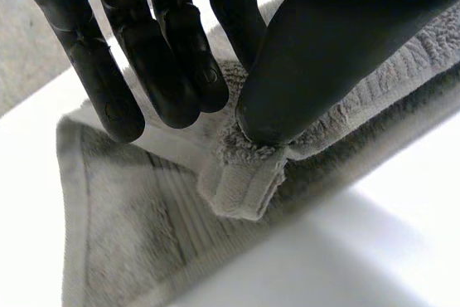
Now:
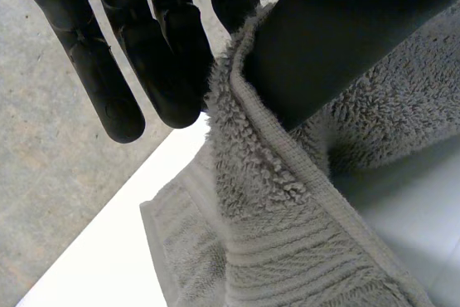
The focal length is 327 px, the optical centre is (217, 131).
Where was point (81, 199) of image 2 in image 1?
[6, 84]
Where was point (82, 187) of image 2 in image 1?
[8, 72]
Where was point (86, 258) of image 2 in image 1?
[4, 135]
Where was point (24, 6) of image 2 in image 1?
out of view
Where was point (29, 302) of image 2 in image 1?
out of view
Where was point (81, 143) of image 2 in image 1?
[13, 27]
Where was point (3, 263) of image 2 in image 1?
out of view
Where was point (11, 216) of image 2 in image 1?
out of view
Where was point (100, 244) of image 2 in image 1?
[21, 124]
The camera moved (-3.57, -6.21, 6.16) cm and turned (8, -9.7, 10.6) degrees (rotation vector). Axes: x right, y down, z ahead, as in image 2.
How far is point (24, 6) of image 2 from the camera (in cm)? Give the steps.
Same point in image 1: out of view, so can't triangulate
Estimated depth ≈ 53.4 cm
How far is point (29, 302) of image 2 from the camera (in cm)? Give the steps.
Same point in image 1: out of view, so can't triangulate
Estimated depth ≈ 52.9 cm
